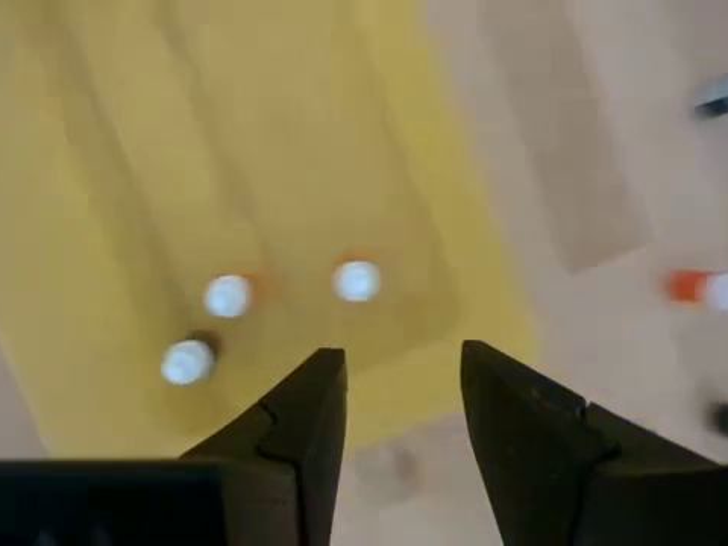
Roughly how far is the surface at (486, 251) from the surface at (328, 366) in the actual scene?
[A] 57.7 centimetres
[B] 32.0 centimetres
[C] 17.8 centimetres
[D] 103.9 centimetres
[C] 17.8 centimetres

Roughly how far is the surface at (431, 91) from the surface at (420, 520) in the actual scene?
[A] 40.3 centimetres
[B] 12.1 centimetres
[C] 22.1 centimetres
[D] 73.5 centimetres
[C] 22.1 centimetres

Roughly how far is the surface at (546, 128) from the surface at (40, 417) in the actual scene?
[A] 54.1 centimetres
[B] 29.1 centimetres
[B] 29.1 centimetres

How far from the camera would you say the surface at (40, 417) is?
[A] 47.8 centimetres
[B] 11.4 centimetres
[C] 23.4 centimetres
[C] 23.4 centimetres

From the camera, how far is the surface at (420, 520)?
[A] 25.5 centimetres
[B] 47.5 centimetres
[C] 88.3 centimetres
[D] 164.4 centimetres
[A] 25.5 centimetres

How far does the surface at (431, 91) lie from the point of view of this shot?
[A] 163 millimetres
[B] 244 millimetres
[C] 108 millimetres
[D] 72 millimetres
[B] 244 millimetres

